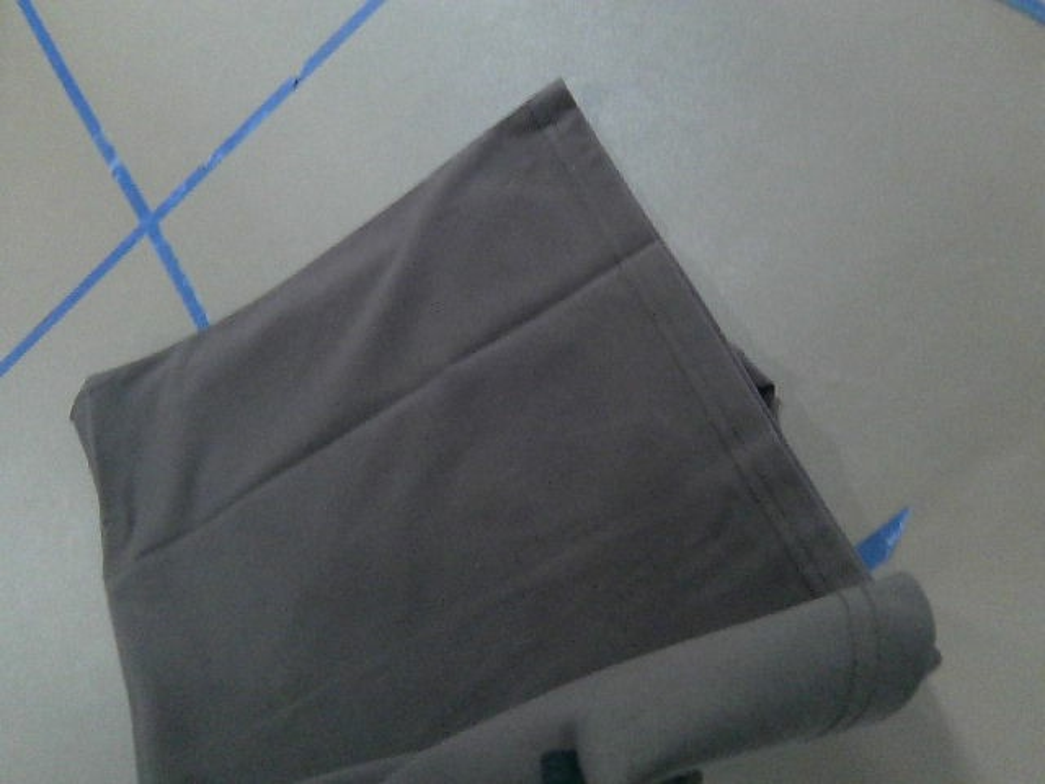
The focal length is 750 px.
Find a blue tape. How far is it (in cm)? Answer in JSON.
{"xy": [876, 547], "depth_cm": 29.1}
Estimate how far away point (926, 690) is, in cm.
27.4
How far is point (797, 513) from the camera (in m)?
0.302
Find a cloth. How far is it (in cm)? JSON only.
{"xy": [477, 469], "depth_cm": 35.5}
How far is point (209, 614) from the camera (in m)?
0.387
